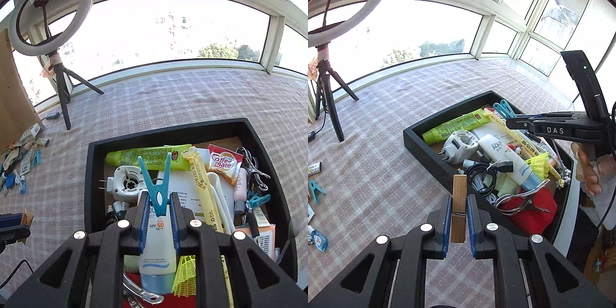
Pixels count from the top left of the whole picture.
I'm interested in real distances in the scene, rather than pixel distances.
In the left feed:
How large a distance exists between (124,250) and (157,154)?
177mm

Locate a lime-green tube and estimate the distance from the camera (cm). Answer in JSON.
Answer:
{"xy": [130, 157], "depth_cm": 24.7}

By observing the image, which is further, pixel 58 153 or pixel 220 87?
pixel 220 87

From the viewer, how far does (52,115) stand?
394 millimetres

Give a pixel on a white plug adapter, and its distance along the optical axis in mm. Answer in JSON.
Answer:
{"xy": [126, 182], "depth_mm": 212}

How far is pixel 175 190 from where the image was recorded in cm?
20.2

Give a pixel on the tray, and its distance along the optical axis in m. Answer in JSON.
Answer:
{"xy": [89, 180], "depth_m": 0.217}

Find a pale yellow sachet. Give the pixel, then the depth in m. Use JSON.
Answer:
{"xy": [203, 180], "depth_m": 0.180}

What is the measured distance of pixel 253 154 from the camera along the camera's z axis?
0.232 metres

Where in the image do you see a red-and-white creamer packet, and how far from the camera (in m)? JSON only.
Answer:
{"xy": [224, 162], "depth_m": 0.210}

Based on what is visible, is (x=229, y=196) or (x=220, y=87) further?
(x=220, y=87)

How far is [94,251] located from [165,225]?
10.9 centimetres

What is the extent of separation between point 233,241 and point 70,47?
583 mm

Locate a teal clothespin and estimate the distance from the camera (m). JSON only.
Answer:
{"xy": [162, 210], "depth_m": 0.110}

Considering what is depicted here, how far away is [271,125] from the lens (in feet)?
0.957

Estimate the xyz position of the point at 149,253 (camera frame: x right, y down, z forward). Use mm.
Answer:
(-7, 112, 138)

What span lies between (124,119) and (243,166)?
10.89 inches

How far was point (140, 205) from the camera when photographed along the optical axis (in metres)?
0.097

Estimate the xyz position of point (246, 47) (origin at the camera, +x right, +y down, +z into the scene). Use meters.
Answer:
(0.389, -0.464, 0.403)

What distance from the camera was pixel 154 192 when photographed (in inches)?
4.53

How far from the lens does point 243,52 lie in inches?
16.72

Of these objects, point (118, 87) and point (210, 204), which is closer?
point (210, 204)

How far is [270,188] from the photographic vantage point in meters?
0.184
